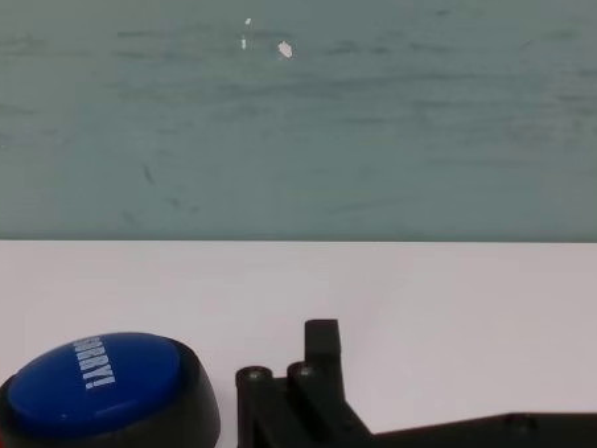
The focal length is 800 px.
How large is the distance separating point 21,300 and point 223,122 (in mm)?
164

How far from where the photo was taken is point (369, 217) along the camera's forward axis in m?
0.51

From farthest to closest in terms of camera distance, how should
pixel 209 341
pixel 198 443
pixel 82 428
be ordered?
1. pixel 209 341
2. pixel 198 443
3. pixel 82 428

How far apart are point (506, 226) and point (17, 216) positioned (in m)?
0.34

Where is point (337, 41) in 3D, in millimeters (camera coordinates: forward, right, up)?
(473, 23, 108)

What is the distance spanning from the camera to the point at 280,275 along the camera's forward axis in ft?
1.54

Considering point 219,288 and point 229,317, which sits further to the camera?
point 219,288

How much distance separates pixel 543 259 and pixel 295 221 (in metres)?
0.16

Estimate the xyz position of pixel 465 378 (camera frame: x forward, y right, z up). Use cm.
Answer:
(34.2, 7.1, -6.6)

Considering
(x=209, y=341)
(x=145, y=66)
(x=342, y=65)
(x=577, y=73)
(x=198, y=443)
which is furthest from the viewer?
(x=145, y=66)

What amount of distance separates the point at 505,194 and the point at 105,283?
9.71 inches

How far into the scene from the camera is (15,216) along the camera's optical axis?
580mm

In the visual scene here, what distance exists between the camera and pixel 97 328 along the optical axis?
42.7 cm

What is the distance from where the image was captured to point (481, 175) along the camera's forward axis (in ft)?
1.56

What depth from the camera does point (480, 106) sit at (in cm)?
46.3

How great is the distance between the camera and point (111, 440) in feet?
0.91

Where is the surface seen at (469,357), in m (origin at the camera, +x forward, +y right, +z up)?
(0.359, 0.077, -0.060)

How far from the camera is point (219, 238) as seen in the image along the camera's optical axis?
541mm

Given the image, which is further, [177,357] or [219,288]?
[219,288]

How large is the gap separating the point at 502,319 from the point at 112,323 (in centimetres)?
20.3

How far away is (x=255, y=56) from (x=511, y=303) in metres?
0.21

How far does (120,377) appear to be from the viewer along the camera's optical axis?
11.58 inches
